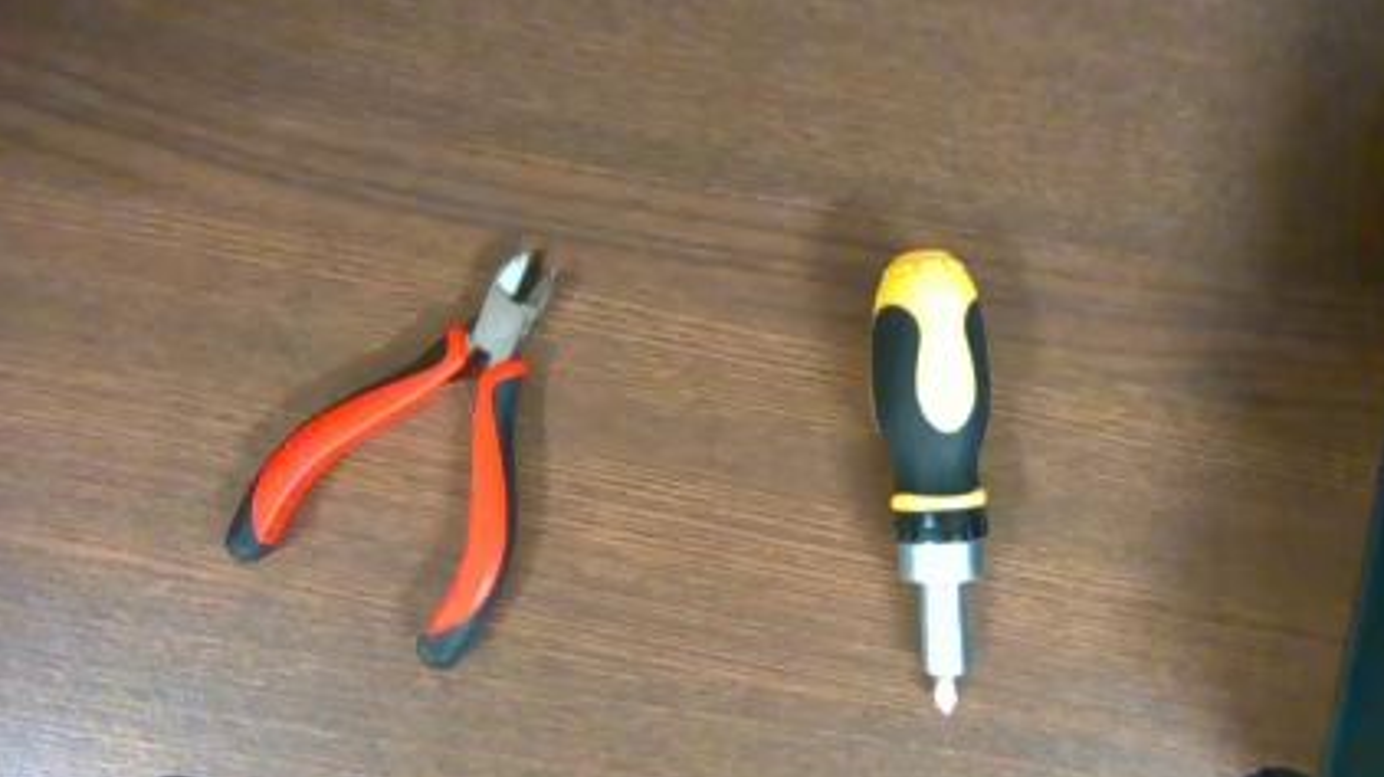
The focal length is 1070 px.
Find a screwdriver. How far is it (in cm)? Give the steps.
Position in the image: (933, 398)
Edges: (931, 250), (931, 677)
Span in pixels = 677 − 250 = 427 px
Actual span ≈ 11.1 cm
Depth = focal length × actual span ÷ span in pixels = 1070 × 11.1 ÷ 427 = 27.8 cm
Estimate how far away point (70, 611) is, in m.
0.279
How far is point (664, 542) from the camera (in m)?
0.289
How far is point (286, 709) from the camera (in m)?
0.280
